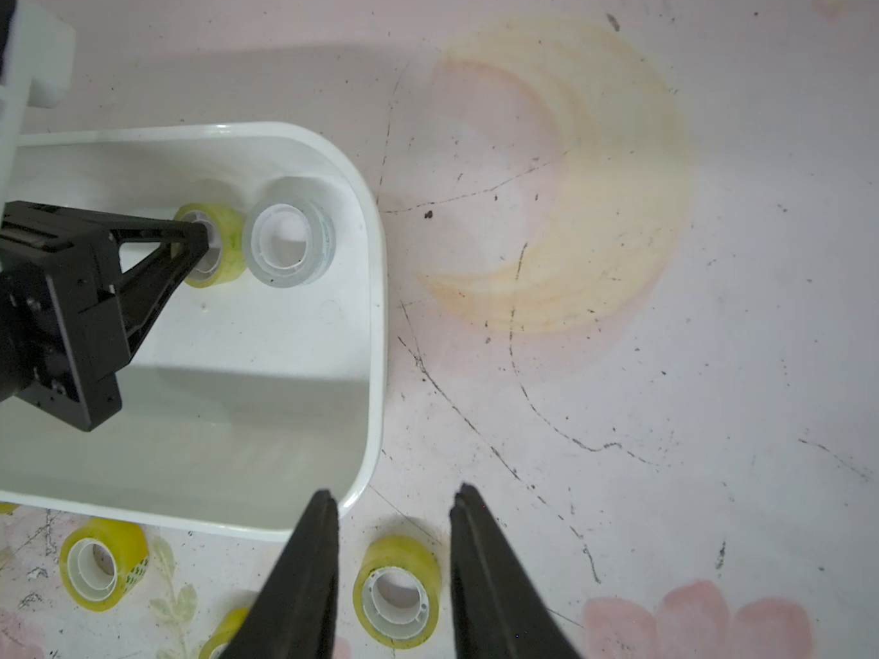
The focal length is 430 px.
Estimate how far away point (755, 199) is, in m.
0.201
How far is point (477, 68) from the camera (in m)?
0.225
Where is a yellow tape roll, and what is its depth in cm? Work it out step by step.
Location: (398, 577)
Endpoints: (354, 588), (438, 595)
Size in pixels = √((438 − 354)² + (595 − 588)²) = 84 px
Actual size ≈ 4.4 cm
Distance = focal length × actual size / size in pixels = 430 × 4.4 / 84 = 22.5 cm
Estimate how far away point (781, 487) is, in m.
0.202
